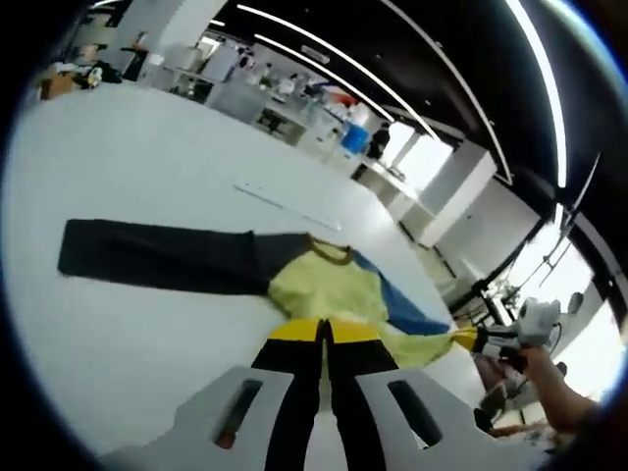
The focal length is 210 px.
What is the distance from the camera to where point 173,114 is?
506 millimetres

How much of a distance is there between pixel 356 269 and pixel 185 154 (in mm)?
492

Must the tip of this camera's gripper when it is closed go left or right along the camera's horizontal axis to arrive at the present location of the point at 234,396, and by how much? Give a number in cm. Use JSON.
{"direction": "left", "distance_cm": 2.6}

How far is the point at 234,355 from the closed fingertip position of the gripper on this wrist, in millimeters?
143

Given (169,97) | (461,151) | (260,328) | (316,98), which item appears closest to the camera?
(260,328)

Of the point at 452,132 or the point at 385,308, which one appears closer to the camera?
the point at 385,308

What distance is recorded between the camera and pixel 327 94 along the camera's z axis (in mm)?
5326

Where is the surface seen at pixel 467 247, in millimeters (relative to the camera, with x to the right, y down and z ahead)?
(3355, 382, 3977)

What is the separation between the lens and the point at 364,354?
0.238ft

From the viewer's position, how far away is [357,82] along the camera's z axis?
16.974 feet

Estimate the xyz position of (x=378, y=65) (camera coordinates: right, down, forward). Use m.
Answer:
(1.251, -3.732, 3.464)

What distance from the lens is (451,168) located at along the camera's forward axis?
3886mm

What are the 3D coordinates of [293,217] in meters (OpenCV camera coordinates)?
(-0.067, -0.032, 0.481)

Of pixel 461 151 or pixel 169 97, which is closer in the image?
pixel 169 97

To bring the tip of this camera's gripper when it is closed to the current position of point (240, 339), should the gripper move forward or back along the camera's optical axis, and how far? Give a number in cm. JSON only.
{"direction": "forward", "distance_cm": 8.3}

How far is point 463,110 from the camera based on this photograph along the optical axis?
2.755m

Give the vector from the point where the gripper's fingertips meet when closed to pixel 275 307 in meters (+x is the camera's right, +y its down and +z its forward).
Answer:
(-0.063, 0.055, 0.146)

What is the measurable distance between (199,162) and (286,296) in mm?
371

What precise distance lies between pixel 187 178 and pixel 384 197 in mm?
3167

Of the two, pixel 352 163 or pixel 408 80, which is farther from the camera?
pixel 408 80

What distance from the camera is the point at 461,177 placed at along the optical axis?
3.603 m

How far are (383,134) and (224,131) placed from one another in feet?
14.687

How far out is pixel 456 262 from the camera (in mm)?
4099

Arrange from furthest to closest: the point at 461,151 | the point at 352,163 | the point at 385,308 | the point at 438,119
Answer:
1. the point at 438,119
2. the point at 461,151
3. the point at 352,163
4. the point at 385,308

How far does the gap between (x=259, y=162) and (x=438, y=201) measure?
4.362m

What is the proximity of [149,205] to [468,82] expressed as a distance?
3.571 metres

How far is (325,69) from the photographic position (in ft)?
15.901
